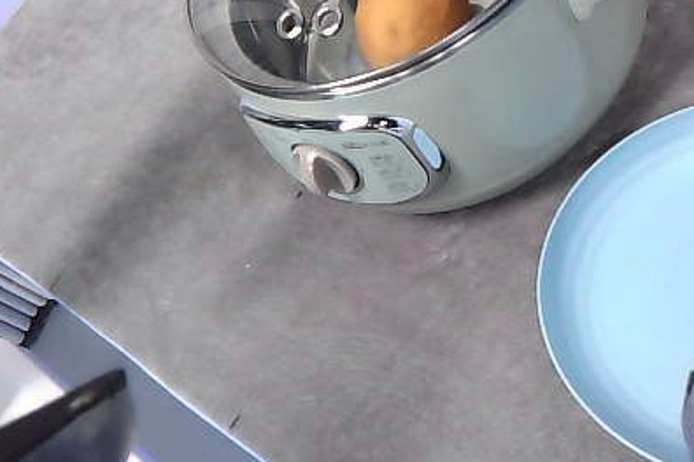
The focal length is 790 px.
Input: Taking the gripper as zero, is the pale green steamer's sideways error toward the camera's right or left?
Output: Right.
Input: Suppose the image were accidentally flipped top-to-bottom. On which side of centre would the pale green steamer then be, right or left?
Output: Right.
